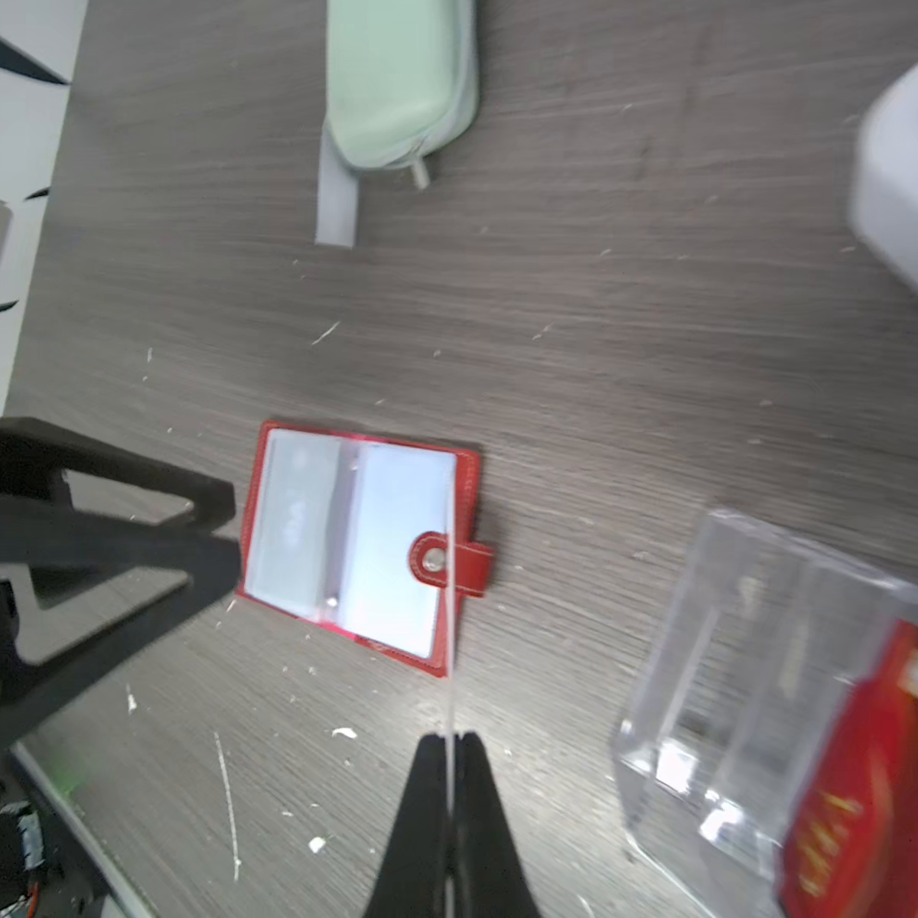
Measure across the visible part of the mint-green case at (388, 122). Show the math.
True span ≈ 7.7 cm
Opposite edges: (325, 119), (468, 126)
Span in pixels = √((468 - 325)² + (126 - 119)²) = 143 px
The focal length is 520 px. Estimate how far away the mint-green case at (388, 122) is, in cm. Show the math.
Depth = focal length × true span / span in pixels = 520 × 7.7 / 143 = 28.0 cm
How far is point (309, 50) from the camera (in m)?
0.355
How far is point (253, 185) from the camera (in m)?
0.374
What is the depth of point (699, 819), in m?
0.194
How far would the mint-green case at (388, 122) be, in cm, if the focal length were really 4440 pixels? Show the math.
Depth = focal length × true span / span in pixels = 4440 × 7.7 / 143 = 239.1 cm
